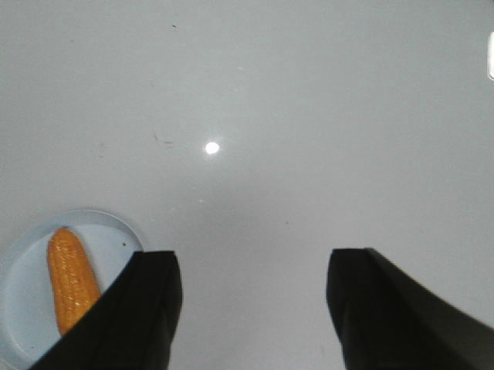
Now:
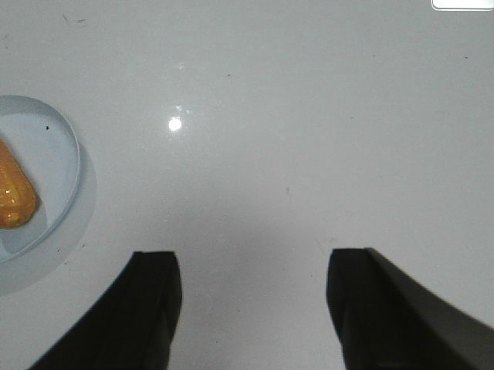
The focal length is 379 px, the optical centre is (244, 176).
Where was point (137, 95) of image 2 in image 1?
[204, 228]
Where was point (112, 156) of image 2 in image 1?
hidden
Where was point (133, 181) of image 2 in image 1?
[189, 315]
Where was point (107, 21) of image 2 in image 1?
[189, 149]
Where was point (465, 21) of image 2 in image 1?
out of view
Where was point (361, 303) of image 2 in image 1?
on the gripper
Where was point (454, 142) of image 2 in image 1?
hidden
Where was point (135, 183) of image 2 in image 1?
[191, 317]
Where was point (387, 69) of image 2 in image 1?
[432, 250]
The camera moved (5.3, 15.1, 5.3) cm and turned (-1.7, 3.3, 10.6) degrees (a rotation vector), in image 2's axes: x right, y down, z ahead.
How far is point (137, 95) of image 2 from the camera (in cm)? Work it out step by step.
Match in image 1: (204, 228)
Lens distortion: small
Corrected for the turn = (204, 228) rotated by (1.7, -3.3, -10.6) degrees = (191, 225)
Parallax in y = 225 − 95 = 130 px
Pixels from centre = 225 − 176 = 49 px
Depth = (focal length × move down − pixels from centre × move ahead) / parallax = (379 × 15.1 − 49 × 5.3) / 130 = (5722.9 − 259.7) / 130 = 5463.2 / 130 = 42.0 cm
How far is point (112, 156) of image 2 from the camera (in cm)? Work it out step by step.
Match in image 1: hidden, so can't triangulate
Estimated depth ≈ 39.4 cm
